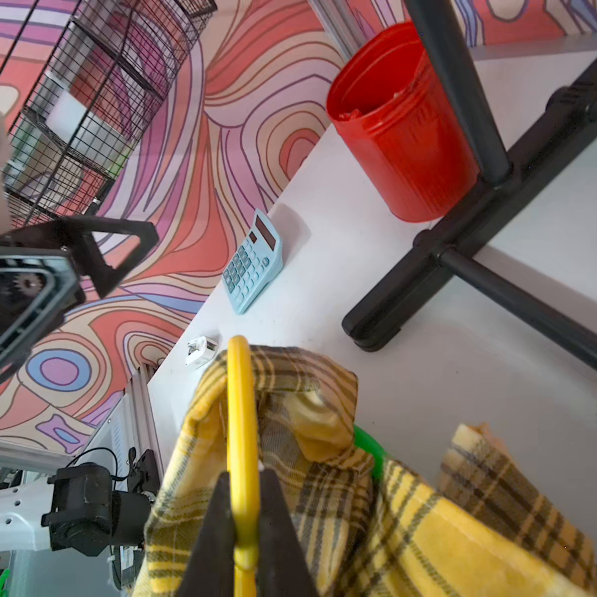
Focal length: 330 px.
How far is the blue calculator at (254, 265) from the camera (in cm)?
52.3
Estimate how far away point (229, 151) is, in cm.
63.0
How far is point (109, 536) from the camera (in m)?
0.425
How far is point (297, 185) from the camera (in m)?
0.608
